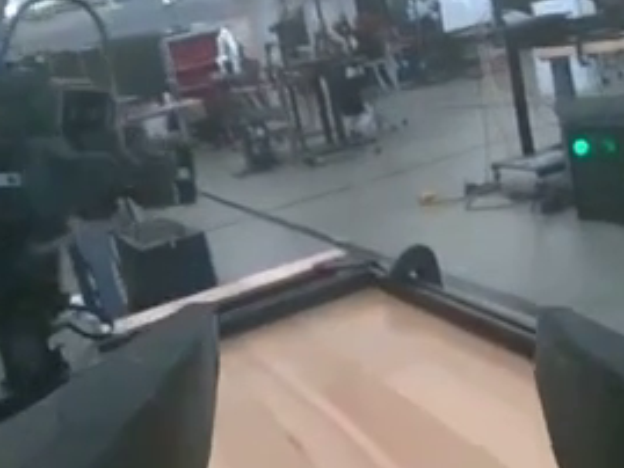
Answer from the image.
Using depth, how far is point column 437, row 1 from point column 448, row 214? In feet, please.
6 feet
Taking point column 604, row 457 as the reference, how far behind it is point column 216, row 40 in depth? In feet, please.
17 feet
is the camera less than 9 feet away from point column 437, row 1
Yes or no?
No
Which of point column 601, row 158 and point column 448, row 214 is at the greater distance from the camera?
Point column 448, row 214
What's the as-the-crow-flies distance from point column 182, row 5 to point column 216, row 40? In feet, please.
1 foot
